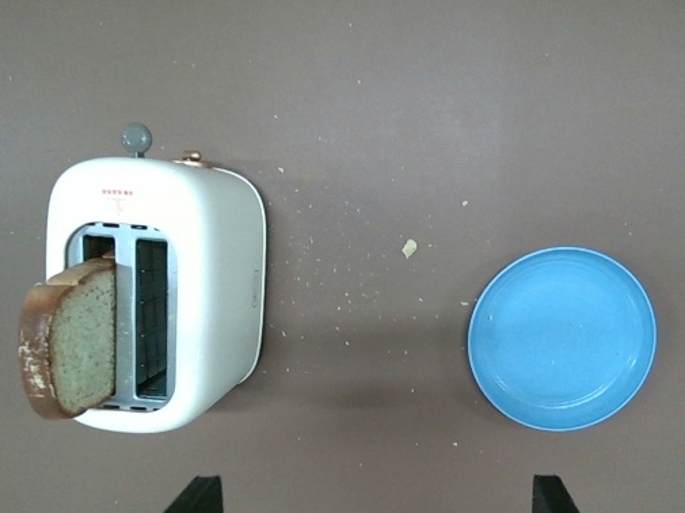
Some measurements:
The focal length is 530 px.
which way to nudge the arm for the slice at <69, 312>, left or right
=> left
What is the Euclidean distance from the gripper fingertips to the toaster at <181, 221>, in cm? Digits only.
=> 31.2
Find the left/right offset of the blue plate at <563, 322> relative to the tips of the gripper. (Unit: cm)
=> right 17.3
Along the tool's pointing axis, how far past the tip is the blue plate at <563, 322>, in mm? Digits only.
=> 404
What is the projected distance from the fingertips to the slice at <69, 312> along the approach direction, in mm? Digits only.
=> 198
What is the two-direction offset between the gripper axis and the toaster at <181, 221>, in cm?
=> left 16.8 and up 9.2
